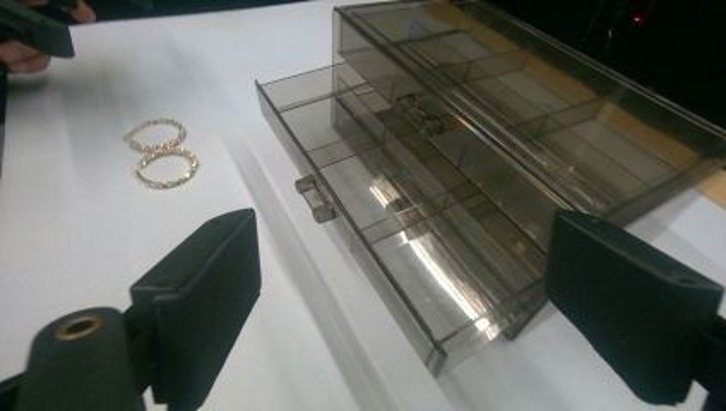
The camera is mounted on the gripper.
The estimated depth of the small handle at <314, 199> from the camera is 9 in.
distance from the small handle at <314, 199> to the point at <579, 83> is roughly 8 in
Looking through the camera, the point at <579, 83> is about 10 in away.
